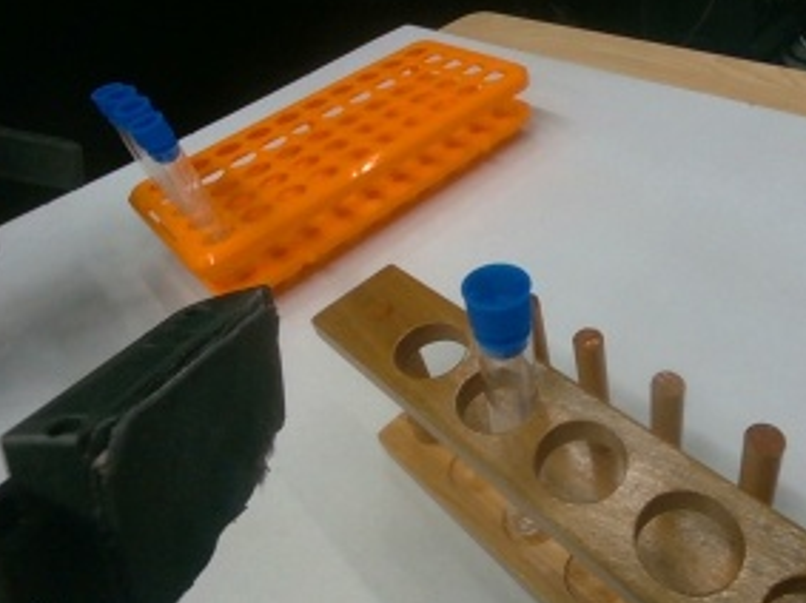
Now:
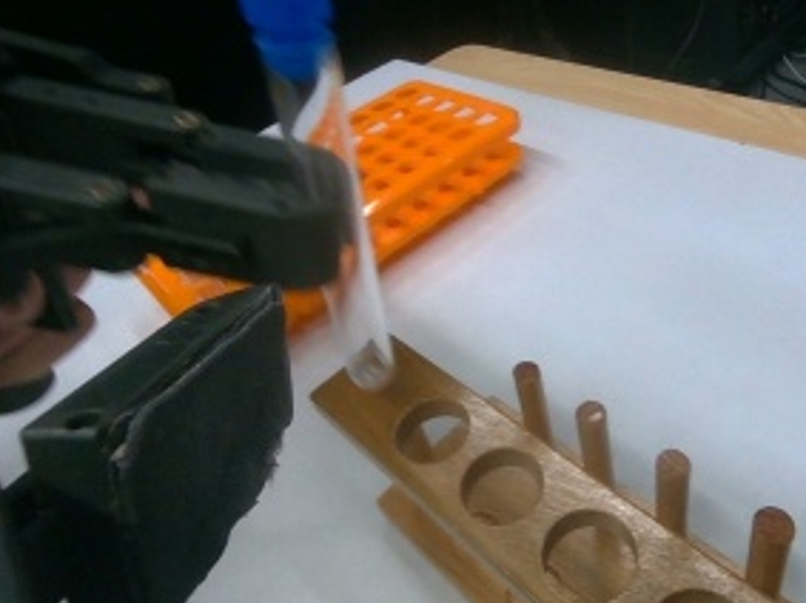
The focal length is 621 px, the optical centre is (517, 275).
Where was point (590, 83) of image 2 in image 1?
[601, 49]
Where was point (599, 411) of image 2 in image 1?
[596, 337]
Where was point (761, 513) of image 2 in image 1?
[752, 429]
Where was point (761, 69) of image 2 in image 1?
[777, 49]
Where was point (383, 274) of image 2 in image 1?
[388, 226]
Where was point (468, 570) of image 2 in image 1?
[465, 498]
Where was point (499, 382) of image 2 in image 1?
hidden
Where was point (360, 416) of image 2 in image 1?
[360, 338]
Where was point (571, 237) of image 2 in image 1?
[576, 193]
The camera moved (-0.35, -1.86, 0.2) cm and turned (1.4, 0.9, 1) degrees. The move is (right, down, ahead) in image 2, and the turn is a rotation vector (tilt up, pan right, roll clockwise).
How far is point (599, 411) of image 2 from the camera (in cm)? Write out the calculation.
Match in image 1: (596, 337)
Lens distortion: small
With the camera's turn undone = (596, 337) rotated by (-1.4, -0.9, -1) degrees = (588, 351)
Disparity in y = 351 - 411 = -60 px
Pixels from centre = 351 - 275 = 76 px
Depth = (focal length × move down - pixels from centre × move ahead) / disparity = (621 × (-1.86) - 76 × 0.2) / (-60) = (-1155.06 - 15.2) / (-60) = -1170.26 / (-60) = 19.5 cm
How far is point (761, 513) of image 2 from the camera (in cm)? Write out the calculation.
Match in image 1: (752, 429)
Lens distortion: small
With the camera's turn undone = (752, 429) rotated by (-1.4, -0.9, -1) degrees = (745, 440)
Disparity in y = 440 - 513 = -73 px
Pixels from centre = 440 - 275 = 165 px
Depth = (focal length × move down - pixels from centre × move ahead) / disparity = (621 × (-1.86) - 165 × 0.2) / (-73) = (-1155.06 - 33) / (-73) = -1188.06 / (-73) = 16.3 cm
